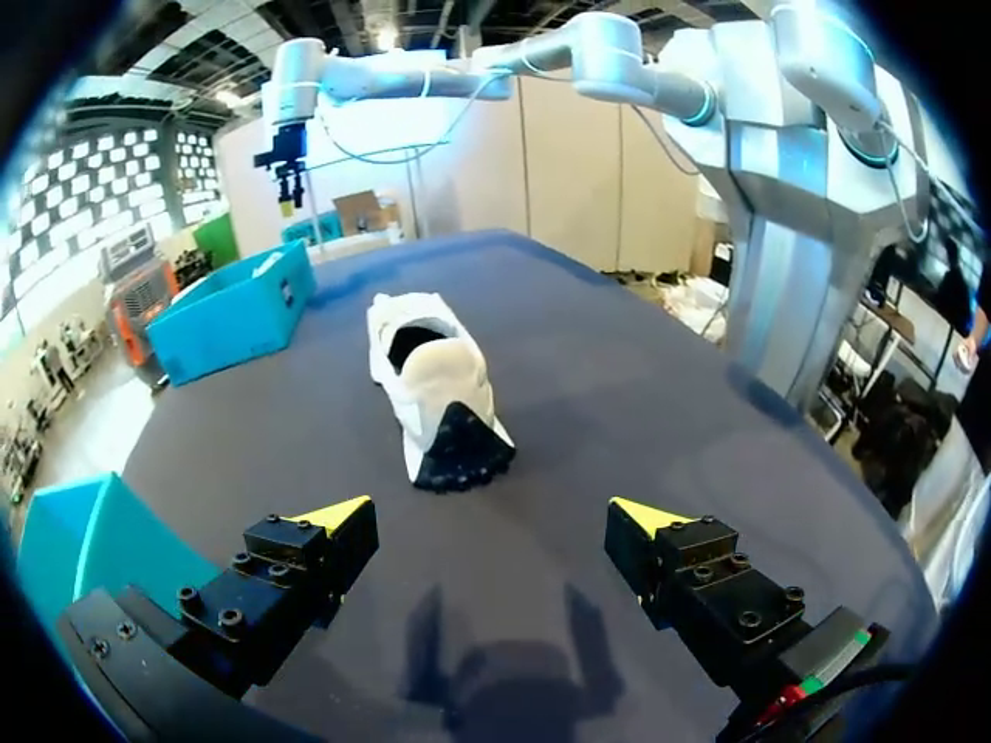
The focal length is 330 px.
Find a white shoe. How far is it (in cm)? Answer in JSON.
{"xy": [425, 359], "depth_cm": 20.8}
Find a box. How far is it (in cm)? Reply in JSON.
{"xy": [239, 316], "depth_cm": 42.3}
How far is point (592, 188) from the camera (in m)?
2.13
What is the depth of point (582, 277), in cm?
64.1
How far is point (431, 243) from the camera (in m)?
0.99
